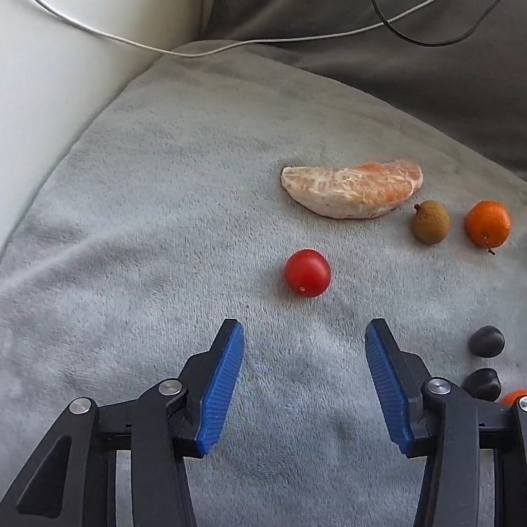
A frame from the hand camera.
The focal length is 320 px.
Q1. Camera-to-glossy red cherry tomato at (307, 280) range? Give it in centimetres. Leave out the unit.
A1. 16

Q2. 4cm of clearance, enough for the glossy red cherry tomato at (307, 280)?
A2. yes

